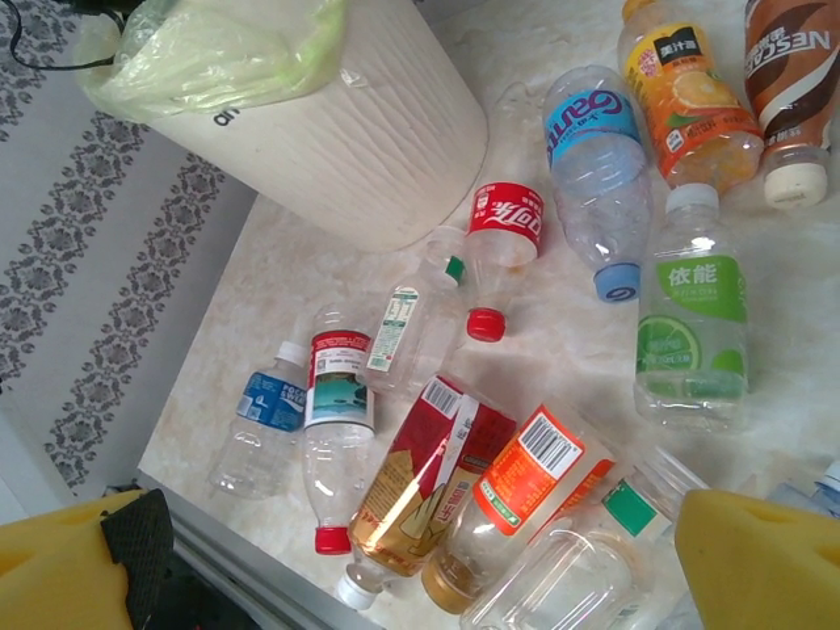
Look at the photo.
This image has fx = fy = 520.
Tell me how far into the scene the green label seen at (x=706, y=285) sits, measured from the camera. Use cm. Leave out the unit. 29.8
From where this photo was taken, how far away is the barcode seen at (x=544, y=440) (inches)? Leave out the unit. 12.4
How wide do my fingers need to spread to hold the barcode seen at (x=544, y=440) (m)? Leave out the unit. 0.022
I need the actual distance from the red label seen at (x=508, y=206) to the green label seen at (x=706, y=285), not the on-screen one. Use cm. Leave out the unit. 16.9
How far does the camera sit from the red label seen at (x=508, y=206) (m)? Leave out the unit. 0.418
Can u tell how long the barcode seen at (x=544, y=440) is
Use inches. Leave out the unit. 1.4
